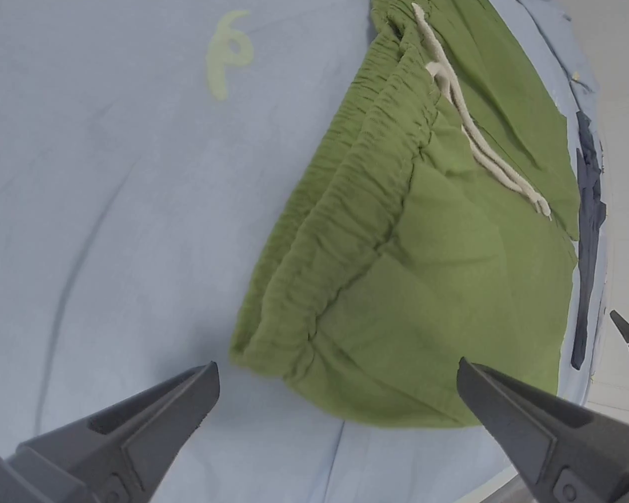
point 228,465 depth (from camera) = 0.10 m
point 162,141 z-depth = 0.09 m
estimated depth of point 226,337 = 0.10 m
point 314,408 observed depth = 0.12 m
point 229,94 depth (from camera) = 0.10 m
